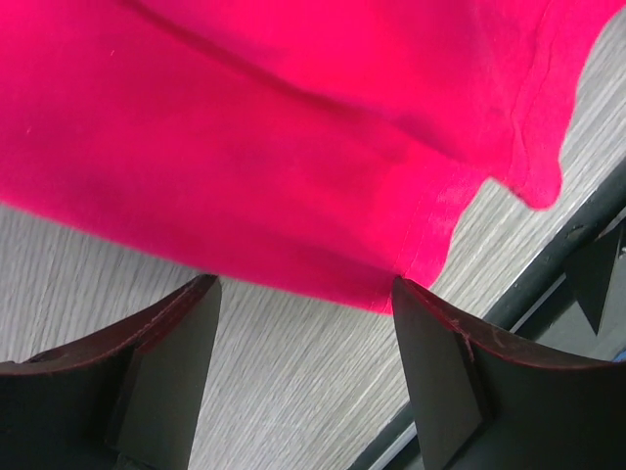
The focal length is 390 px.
depth reading for the surface at (202, 341) - 12.5 centimetres
the surface at (286, 431) distance from lens - 21.1 centimetres
the surface at (306, 338) observed depth - 17.7 centimetres
the surface at (78, 442) distance to camera - 6.2 centimetres
the surface at (218, 60) depth estimate - 10.7 centimetres
